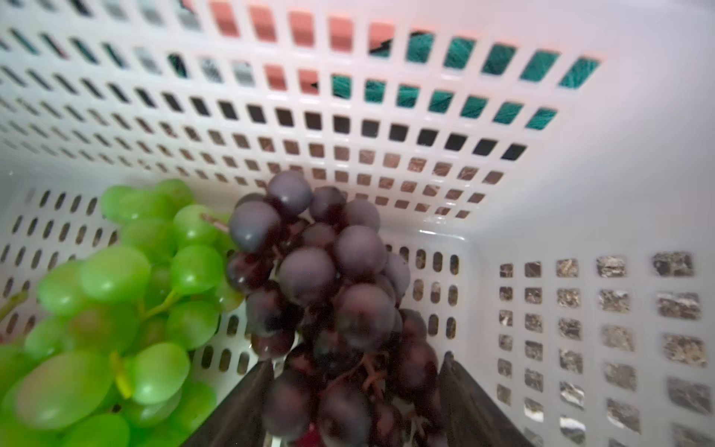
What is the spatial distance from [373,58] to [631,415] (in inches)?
4.70

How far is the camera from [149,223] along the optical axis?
109 mm

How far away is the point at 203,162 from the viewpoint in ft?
0.382

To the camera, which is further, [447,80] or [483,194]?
[483,194]

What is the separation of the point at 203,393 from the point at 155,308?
46mm

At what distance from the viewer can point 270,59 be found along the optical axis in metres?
0.071

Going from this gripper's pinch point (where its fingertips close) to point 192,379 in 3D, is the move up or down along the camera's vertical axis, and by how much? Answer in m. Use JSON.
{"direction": "down", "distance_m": 0.019}

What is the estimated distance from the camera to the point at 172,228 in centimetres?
11.4

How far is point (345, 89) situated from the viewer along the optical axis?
0.250 ft

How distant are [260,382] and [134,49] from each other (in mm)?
103

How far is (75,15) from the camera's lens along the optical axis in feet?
0.223

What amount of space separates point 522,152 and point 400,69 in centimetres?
5.0

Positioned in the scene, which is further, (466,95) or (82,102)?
(82,102)

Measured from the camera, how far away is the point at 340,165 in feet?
0.336

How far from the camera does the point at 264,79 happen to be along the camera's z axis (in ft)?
0.244

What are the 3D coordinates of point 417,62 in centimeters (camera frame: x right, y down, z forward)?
(1.8, -4.4, 7.0)

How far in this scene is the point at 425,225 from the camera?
0.450ft

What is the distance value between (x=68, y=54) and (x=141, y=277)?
0.070m

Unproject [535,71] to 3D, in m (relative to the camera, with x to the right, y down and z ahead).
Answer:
(0.048, -0.039, 0.066)

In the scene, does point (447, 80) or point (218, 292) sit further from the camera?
point (218, 292)

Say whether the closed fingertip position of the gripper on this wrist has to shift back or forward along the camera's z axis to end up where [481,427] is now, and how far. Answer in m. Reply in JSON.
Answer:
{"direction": "back", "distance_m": 0.032}

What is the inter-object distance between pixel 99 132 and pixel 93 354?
86mm

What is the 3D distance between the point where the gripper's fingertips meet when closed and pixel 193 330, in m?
0.067

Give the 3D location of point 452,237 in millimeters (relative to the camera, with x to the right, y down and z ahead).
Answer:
(56, 4, 142)

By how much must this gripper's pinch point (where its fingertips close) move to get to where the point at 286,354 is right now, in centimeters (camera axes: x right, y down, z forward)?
(-2.6, -0.6, 0.1)
